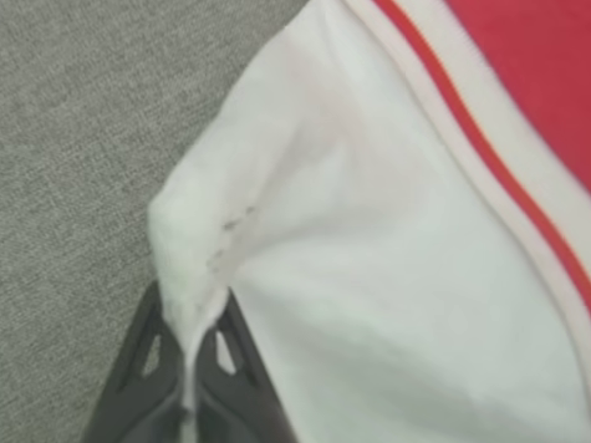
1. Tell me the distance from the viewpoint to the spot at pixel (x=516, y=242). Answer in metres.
0.144 meters
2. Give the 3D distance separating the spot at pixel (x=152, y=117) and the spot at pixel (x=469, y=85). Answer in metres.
0.076 meters
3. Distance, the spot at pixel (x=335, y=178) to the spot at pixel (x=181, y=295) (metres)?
0.054 meters
